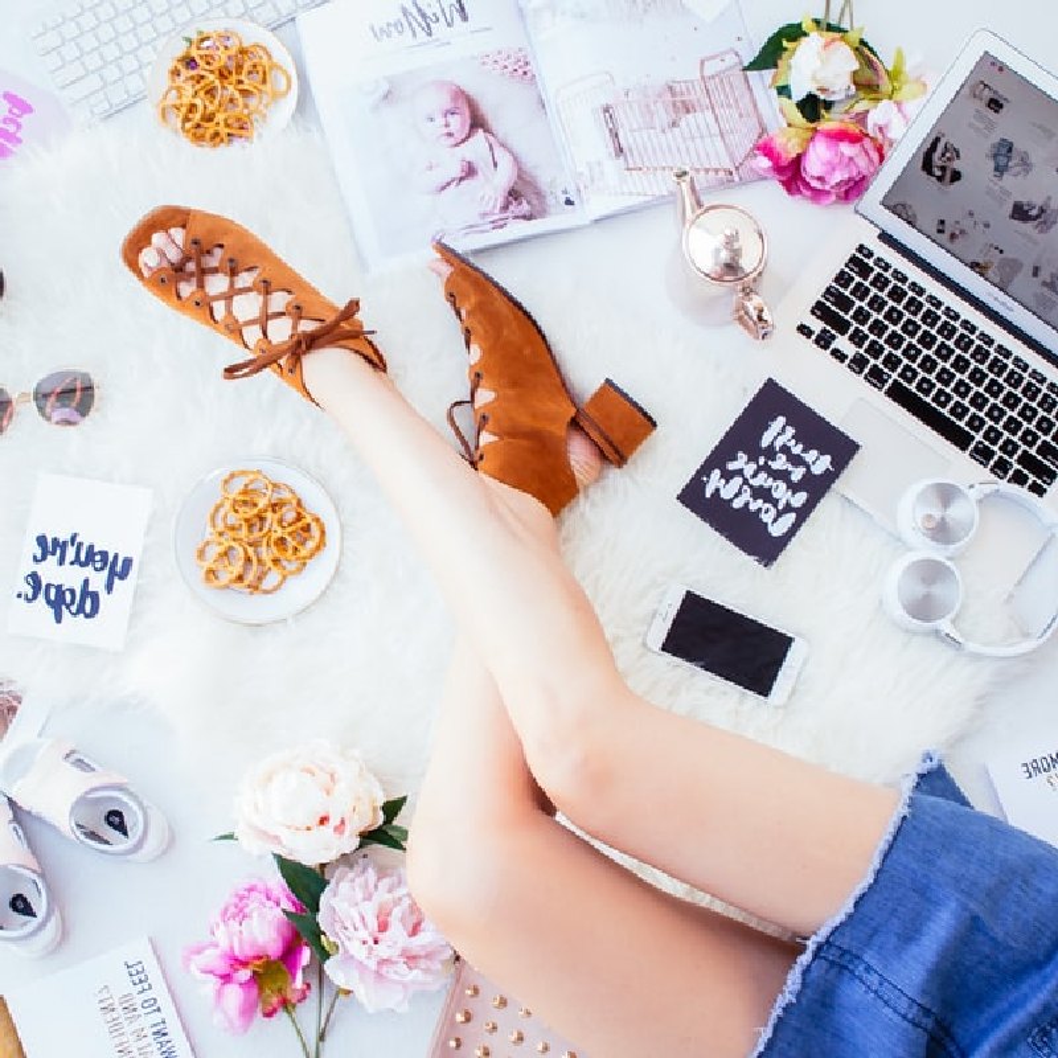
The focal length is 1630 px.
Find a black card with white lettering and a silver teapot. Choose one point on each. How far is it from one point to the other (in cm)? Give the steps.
Black card with white lettering: at (767, 472), depth ≈ 145.6 cm
Silver teapot: at (718, 262), depth ≈ 138.6 cm
Gap across the image ≈ 18.4 cm
Depth gap = 145.6 - 138.6 = 7.0 cm
Distance = sqrt(gap across the image^2 + depth gap^2) = sqrt(18.4^2 + 7.0^2) = 19.7 cm
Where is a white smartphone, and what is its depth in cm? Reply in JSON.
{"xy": [728, 644], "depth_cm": 145.9}
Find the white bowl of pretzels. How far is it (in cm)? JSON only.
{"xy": [224, 83], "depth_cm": 149.0}
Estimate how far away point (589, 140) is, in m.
1.48
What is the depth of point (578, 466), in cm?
148.5
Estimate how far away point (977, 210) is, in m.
1.35
